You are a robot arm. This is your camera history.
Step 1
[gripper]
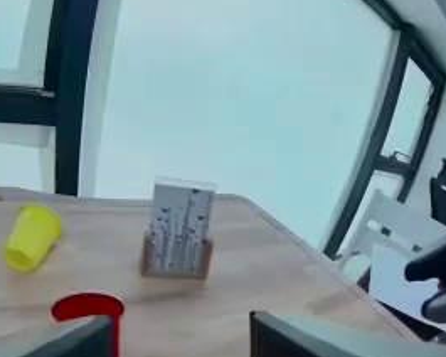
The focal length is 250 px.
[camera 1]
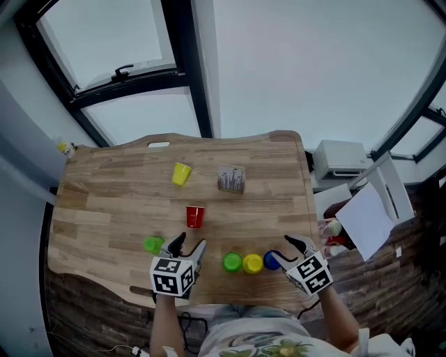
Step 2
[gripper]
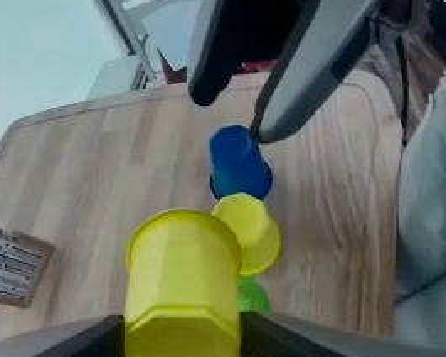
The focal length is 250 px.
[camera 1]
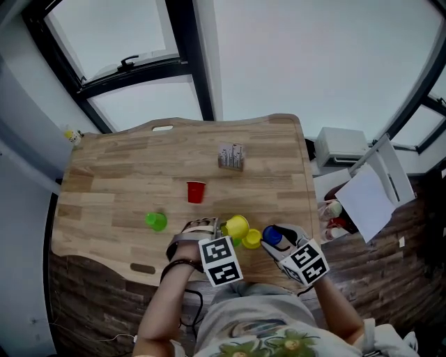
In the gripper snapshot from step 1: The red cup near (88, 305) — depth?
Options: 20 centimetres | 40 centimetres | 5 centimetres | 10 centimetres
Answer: 20 centimetres
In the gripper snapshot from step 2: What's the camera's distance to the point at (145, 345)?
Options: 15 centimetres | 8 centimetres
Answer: 8 centimetres
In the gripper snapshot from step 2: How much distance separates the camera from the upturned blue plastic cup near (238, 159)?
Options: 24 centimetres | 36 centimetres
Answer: 24 centimetres
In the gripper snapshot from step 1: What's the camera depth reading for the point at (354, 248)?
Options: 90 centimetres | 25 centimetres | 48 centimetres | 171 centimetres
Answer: 90 centimetres
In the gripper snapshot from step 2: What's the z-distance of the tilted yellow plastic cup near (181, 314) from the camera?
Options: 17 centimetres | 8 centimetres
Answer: 8 centimetres
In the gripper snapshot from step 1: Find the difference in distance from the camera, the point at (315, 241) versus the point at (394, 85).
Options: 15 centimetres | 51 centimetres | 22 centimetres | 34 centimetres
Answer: 34 centimetres
